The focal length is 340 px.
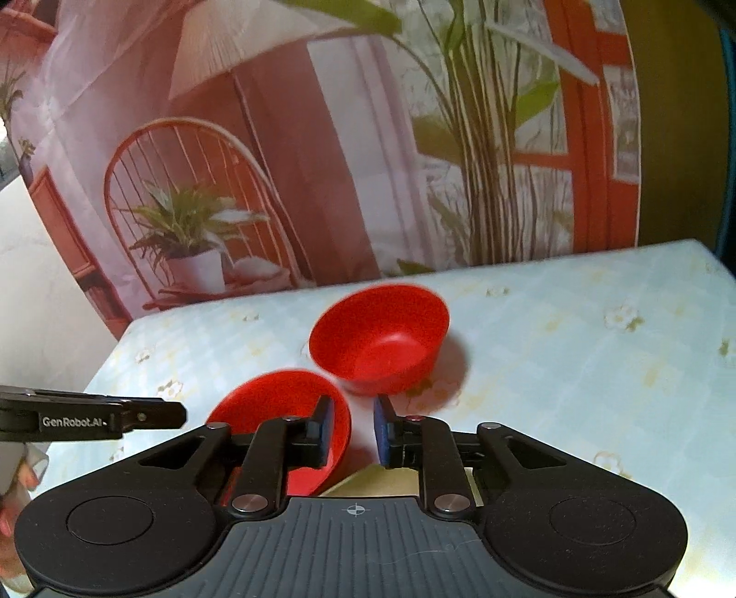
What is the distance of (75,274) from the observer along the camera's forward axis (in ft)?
2.35

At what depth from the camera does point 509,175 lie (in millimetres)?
362

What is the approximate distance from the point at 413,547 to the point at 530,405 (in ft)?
0.73

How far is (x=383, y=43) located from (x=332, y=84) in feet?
0.27

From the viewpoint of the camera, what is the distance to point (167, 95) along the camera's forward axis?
372 millimetres

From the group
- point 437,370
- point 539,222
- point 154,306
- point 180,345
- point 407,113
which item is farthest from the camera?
point 154,306

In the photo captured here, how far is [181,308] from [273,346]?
28.0 centimetres

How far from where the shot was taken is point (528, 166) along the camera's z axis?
345 mm

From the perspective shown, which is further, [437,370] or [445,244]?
[445,244]

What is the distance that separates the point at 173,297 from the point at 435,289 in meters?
0.56

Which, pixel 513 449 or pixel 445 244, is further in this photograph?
pixel 445 244

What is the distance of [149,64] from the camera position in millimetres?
336

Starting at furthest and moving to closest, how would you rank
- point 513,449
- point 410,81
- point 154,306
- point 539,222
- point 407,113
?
point 154,306 > point 539,222 > point 407,113 > point 410,81 > point 513,449

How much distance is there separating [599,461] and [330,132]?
0.44m

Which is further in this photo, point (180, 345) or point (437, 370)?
point (180, 345)

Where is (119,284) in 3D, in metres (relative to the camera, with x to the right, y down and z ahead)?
(-0.575, -0.092, 0.696)

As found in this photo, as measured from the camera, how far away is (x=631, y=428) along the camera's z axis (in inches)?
7.05

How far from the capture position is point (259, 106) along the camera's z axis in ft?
1.23

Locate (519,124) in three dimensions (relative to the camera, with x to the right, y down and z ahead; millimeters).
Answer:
(188, -226, 316)

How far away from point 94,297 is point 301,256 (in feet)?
2.23

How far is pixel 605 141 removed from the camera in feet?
0.95

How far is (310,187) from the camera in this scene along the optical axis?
1.466 ft

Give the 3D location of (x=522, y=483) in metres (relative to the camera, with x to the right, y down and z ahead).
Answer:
(0.034, 0.033, 0.058)
